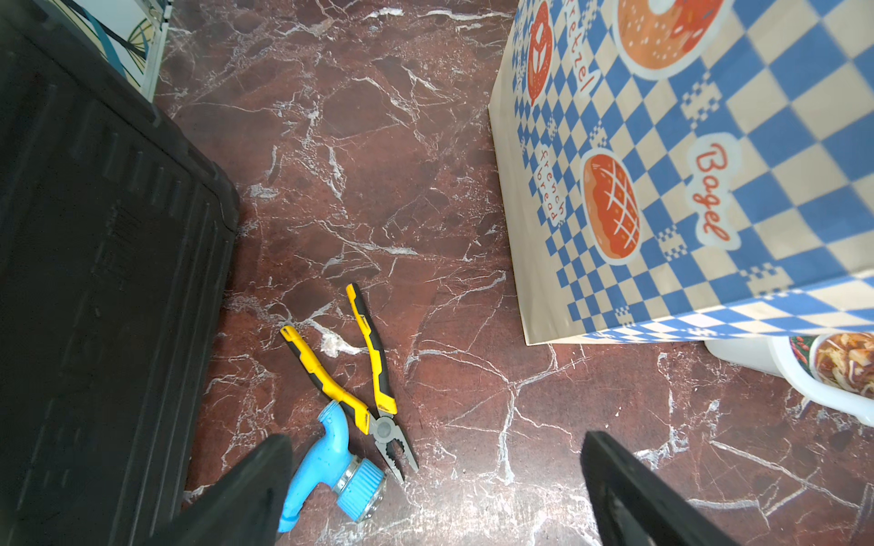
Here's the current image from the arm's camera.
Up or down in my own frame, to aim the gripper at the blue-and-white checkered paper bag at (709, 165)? up
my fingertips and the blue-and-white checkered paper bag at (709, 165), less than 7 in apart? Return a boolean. true
